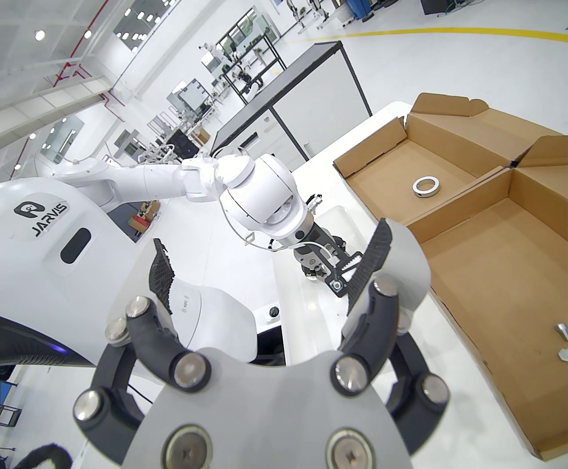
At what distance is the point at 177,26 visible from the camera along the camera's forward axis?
15.418ft

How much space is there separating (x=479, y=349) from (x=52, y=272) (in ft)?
1.941

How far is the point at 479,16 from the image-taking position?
6.050 feet

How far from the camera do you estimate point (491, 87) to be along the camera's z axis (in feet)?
4.371

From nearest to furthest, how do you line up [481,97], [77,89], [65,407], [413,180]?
[413,180] → [481,97] → [65,407] → [77,89]

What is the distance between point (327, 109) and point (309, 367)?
3.648 feet

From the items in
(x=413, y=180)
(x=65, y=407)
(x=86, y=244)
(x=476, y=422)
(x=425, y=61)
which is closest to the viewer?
(x=476, y=422)

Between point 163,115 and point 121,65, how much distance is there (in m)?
1.592

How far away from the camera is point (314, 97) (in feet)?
3.040

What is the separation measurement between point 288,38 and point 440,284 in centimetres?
630.9

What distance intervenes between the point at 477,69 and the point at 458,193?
214.3 centimetres

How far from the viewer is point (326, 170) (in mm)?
737

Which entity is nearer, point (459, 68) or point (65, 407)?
point (459, 68)

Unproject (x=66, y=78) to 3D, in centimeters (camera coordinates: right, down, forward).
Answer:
(-500.4, -362.3, 484.5)

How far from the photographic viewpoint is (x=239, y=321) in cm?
53.9

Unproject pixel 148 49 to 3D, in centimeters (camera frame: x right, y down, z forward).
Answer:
(-296.2, -428.8, 491.2)

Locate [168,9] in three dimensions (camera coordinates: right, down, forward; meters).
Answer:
(-2.326, -4.948, 4.528)

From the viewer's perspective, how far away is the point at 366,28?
371.8cm

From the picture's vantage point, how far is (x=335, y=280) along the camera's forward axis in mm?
302

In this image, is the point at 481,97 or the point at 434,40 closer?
the point at 481,97

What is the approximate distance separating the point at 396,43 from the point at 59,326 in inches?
161.76

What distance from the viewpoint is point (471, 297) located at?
0.296 meters
